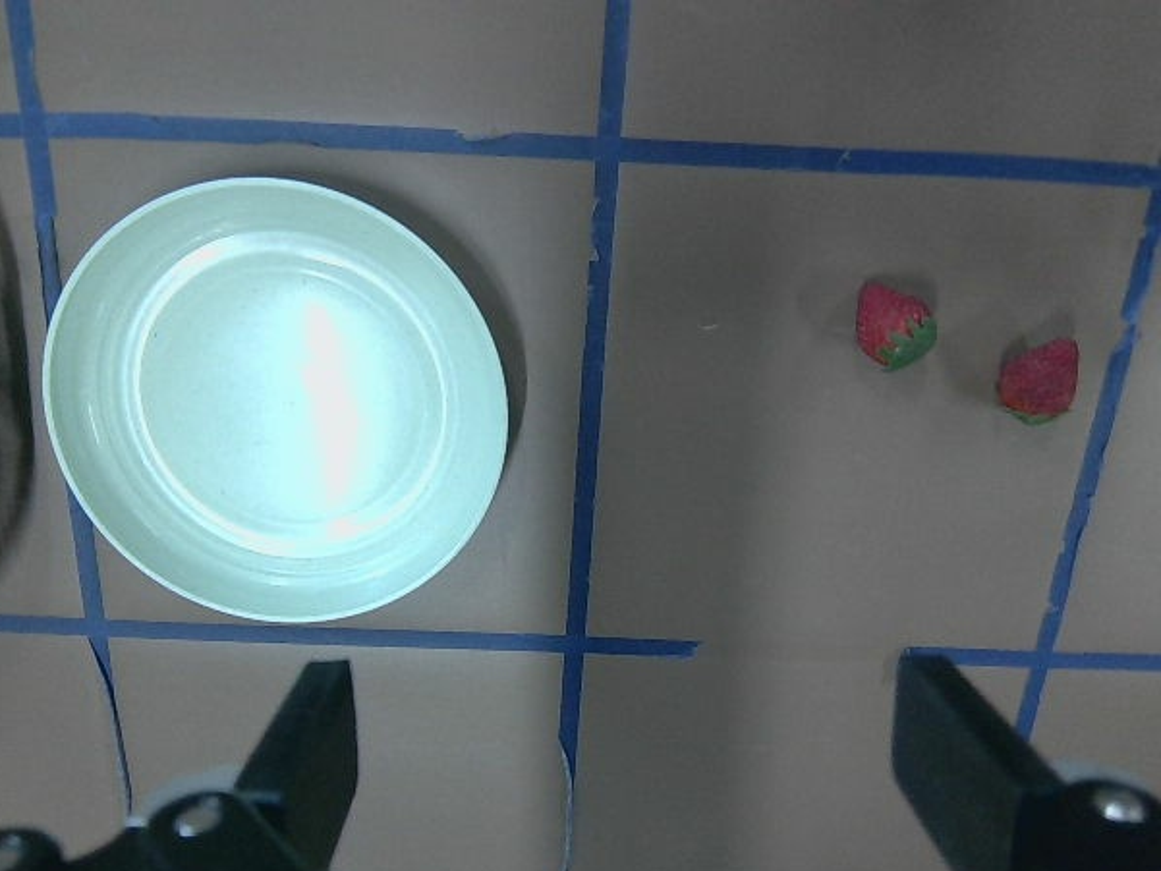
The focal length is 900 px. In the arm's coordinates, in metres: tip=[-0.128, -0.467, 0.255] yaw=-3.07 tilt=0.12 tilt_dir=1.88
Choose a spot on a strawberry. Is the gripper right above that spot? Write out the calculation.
Strawberry: pixel (897, 329)
Spot straight below the gripper: (579, 365)
Gap right in the picture ≈ 0.131 m
Gap up in the picture ≈ 0.019 m
Picture right, in the arm's axes = (cos(yaw), sin(yaw)) = (cos(-3.07), sin(-3.07)) = (-0.997, -0.072)
Picture up, in the arm's axes = (-sin(yaw), cos(yaw)) = (0.072, -0.997)
Move = gap right × picture right + gap up × picture up = 0.131 × (-0.997, -0.072) + 0.019 × (0.072, -0.997) = (-0.129, -0.028) m
Target = tip + move = (-0.128, -0.467) + (-0.129, -0.028) = (-0.257, -0.495) m
Distance to move = √((-0.129)² + (-0.028)²) = 0.132 m
Lined up (within 0.02 m)? 0.132 ≥ 0.02, so no
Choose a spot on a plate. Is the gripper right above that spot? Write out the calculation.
Plate: pixel (279, 406)
Spot straight below the gripper: (579, 365)
Gap right in the picture ≈ -0.136 m
Gap up in the picture ≈ -0.015 m
Picture right, in the arm's axes = (cos(yaw), sin(yaw)) = (cos(-3.07), sin(-3.07)) = (-0.997, -0.072)
Picture up, in the arm's axes = (-sin(yaw), cos(yaw)) = (0.072, -0.997)
Move = gap right × picture right + gap up × picture up = -0.136 × (-0.997, -0.072) + (-0.015) × (0.072, -0.997) = (0.135, 0.025) m
Target = tip + move = (-0.128, -0.467) + (0.135, 0.025) = (0.007, -0.442) m
Distance to move = √(0.135² + 0.025²) = 0.137 m
Lined up (within 0.02 m)? 0.137 ≥ 0.02, so no
